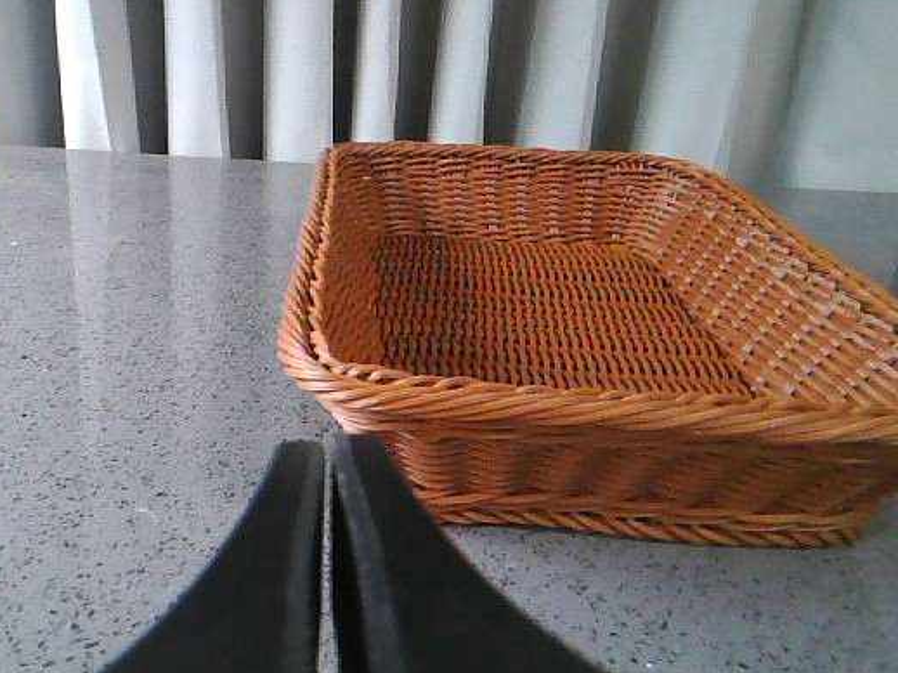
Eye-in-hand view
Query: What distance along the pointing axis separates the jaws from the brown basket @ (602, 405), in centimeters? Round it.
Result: 13 centimeters
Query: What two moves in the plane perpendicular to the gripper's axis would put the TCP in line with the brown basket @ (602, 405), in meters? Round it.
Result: Right: 0.08 meters, down: 0.05 meters
